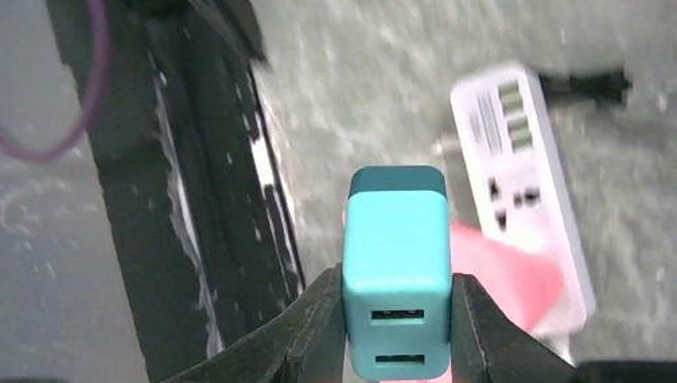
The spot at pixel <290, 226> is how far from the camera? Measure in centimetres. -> 39.9 centimetres or so.
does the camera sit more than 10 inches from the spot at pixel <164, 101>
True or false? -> True
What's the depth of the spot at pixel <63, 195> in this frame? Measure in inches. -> It's about 16.8 inches away.
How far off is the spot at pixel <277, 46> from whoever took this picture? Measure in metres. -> Roughly 0.408 metres.
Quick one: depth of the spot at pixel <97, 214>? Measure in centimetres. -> Roughly 42.1 centimetres.
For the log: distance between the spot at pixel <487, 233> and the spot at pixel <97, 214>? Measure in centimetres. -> The distance is about 26.2 centimetres.
